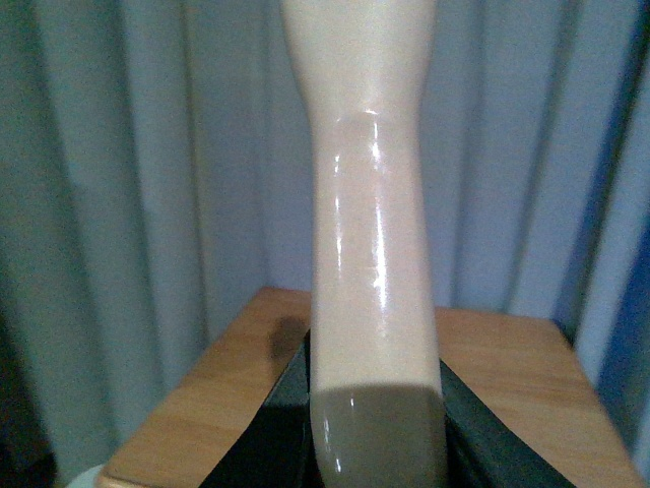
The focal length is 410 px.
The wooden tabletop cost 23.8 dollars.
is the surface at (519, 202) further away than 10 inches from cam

yes

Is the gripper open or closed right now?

It looks closed around a glossy, pale object.

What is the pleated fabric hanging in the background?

A curtain

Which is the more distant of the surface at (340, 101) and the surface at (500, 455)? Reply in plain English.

The surface at (340, 101) is more distant.

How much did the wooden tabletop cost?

23.8 dollars

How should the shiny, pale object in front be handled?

Hold it firmly but gently, since its smooth surface could be slippery.

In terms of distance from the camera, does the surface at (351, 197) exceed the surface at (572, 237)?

no

